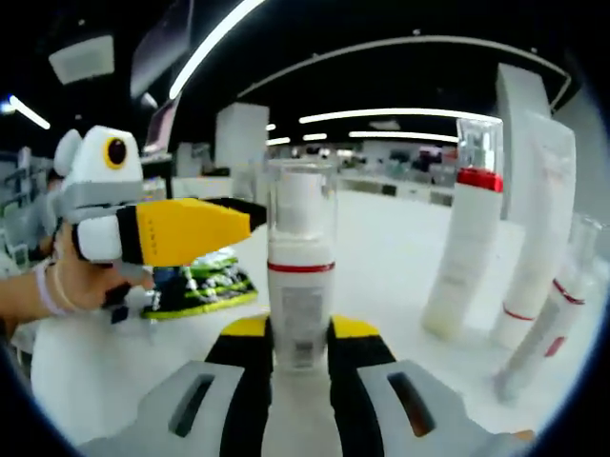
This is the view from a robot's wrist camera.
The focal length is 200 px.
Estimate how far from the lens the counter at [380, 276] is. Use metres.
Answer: 0.220
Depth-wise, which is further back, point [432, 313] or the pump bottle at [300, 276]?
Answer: point [432, 313]
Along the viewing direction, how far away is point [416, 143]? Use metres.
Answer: 3.892
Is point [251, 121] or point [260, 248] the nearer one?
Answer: point [260, 248]
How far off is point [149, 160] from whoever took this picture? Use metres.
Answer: 0.491
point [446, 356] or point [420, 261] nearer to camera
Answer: point [446, 356]
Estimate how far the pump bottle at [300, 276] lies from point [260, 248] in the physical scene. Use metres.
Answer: 0.230
